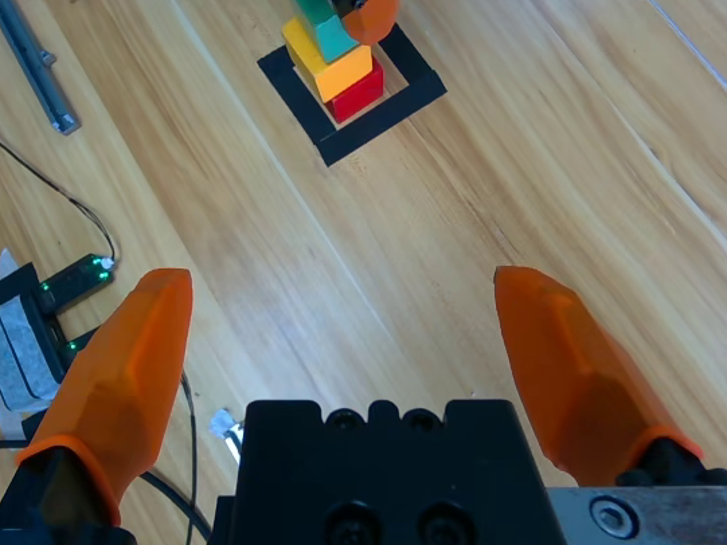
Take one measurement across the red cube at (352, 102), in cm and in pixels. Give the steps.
Physical size ≈ 4.8 cm
Endpoints: (335, 120), (383, 70)
Size in pixels = sqrt((383 - 335)^2 + (120 - 70)^2) = 69 px
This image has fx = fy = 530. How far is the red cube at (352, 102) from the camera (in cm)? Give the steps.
Distance from the camera = focal length * physical size / size in pixels = 530 * 4.8 / 69 = 36.9 cm
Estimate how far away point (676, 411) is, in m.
0.331
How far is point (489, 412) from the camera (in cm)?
8.1
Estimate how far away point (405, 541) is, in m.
0.064
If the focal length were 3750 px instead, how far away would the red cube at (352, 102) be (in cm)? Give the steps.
Distance from the camera = focal length * physical size / size in pixels = 3750 * 4.8 / 69 = 260.9 cm
